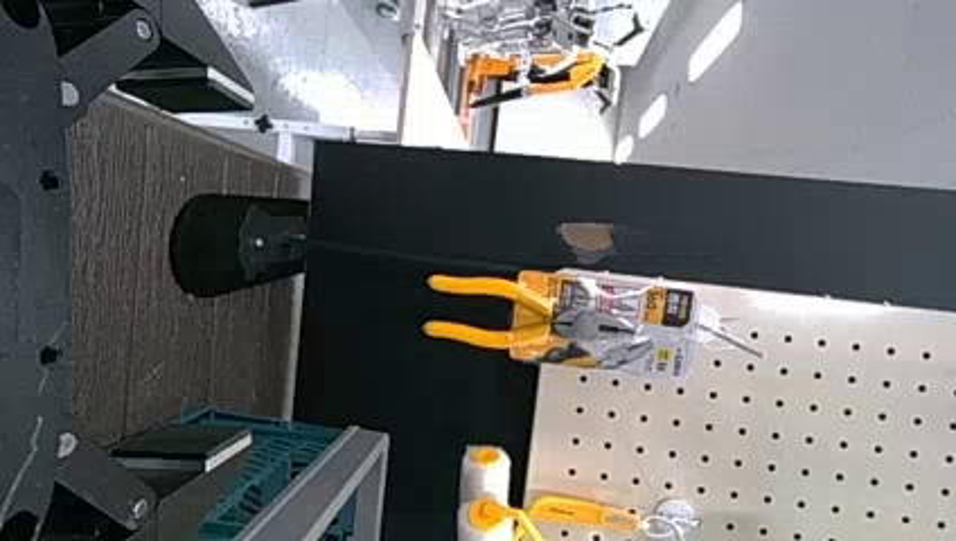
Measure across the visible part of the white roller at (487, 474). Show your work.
Actual size ≈ 4.1 cm
Edges: (461, 473), (508, 476)
Size in the image = √((508 - 461)² + (476 - 473)²) = 47 px
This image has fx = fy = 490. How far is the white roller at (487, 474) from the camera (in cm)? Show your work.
Distance = focal length × actual size / size in the image = 490 × 4.1 / 47 = 42.7 cm
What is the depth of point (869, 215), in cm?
45.6
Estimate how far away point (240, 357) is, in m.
0.474
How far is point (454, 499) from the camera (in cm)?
49.9
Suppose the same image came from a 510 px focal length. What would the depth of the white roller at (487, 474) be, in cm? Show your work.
Distance = focal length × actual size / size in the image = 510 × 4.1 / 47 = 44.5 cm
